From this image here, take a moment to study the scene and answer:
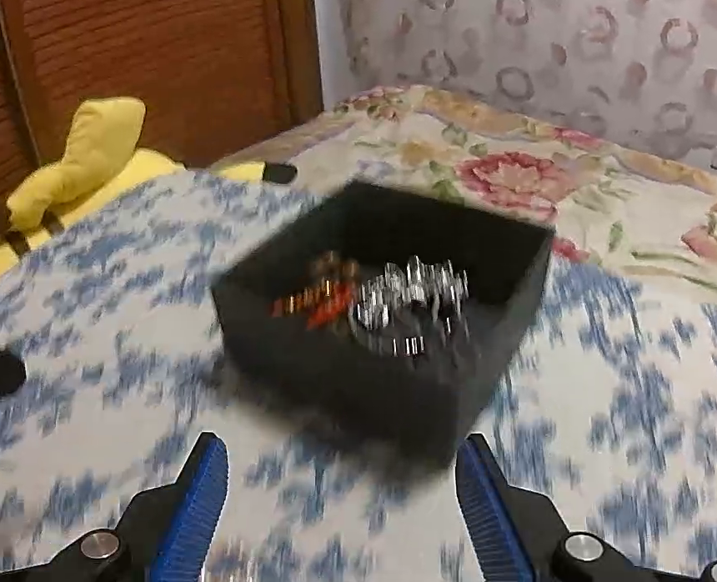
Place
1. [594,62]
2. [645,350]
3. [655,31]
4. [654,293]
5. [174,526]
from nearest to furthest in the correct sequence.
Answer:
[174,526] → [645,350] → [654,293] → [655,31] → [594,62]

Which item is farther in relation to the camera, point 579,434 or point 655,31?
point 655,31

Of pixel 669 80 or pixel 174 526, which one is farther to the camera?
pixel 669 80

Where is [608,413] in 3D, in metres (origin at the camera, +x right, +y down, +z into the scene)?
(0.123, 0.059, 0.226)

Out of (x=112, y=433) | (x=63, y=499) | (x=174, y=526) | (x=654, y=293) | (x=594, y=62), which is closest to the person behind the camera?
(x=174, y=526)

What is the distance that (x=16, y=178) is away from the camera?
781 mm

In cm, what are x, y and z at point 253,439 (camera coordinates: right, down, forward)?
(-4.9, 6.9, 23.0)

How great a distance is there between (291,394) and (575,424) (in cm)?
13.9

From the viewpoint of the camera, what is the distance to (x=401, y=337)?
0.262m

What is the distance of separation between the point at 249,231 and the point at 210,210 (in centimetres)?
5.9

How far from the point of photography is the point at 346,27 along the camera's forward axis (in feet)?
6.944

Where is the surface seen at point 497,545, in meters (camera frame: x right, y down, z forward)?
(0.026, 0.047, 0.085)

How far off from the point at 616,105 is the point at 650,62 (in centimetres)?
23.5

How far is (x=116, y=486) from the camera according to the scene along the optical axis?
20.8cm

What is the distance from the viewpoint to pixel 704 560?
0.157m

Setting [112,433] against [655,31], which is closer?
[112,433]

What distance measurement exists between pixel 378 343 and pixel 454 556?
0.378ft

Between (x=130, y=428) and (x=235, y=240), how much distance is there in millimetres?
176

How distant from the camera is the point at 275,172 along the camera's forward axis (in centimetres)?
77.1

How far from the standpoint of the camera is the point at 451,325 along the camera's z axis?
273 millimetres

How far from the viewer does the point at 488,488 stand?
0.096 meters

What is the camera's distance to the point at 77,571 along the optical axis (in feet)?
0.206

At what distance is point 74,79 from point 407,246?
0.819 metres
